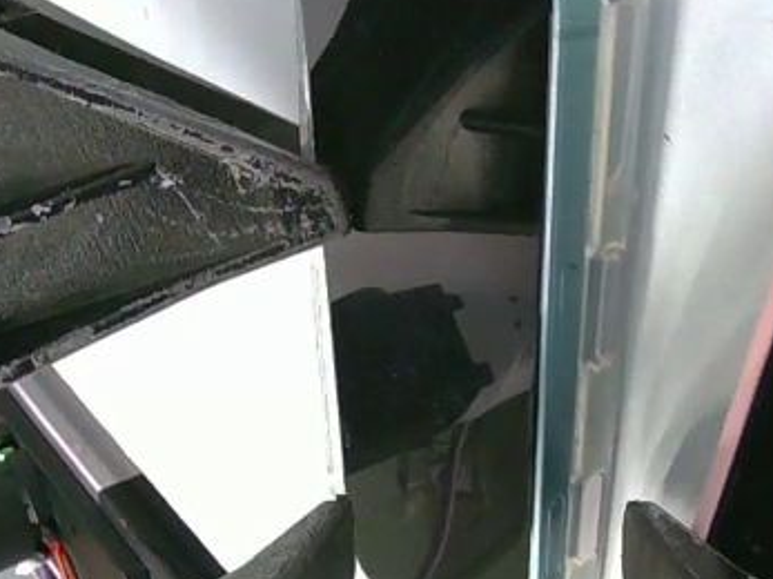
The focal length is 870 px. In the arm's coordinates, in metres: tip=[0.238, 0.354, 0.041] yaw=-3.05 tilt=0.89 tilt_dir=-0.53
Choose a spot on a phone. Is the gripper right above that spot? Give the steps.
Phone: at (473, 21)
Spot straight below the gripper: (518, 500)
Error right in the picture ≈ -0.007 m
Error up in the picture ≈ 0.078 m
Picture right, in the arm's axes = (cos(yaw), sin(yaw)) = (cos(-3.05), sin(-3.05)) = (-0.996, -0.091)
Picture up, in the arm's axes = (-sin(yaw), cos(yaw)) = (0.091, -0.996)
Move = error right · picture right + error up · picture up = -0.007 · (-0.996, -0.091) + 0.078 · (0.091, -0.996) = (0.014, -0.077) m
New position = tip + move = (0.238, 0.354) + (0.014, -0.077) = (0.252, 0.277) m
Length of the move = √(0.014² + (-0.077)²) = 0.078 m
Lined up (within 0.02 m)? 0.078 ≥ 0.02, so no
